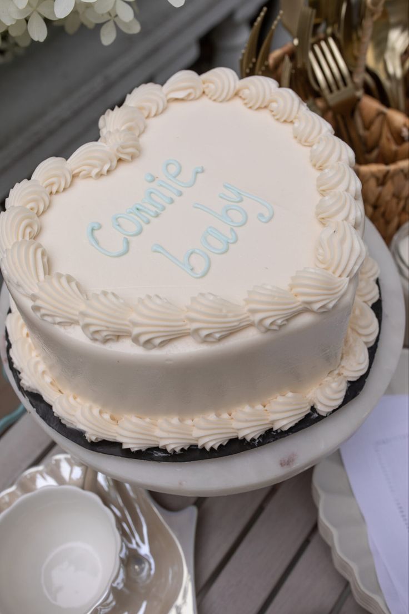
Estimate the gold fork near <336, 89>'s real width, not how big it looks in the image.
2.6 centimeters.
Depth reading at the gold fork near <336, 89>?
68.9 centimeters.
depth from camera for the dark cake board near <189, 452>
50.2 centimeters.
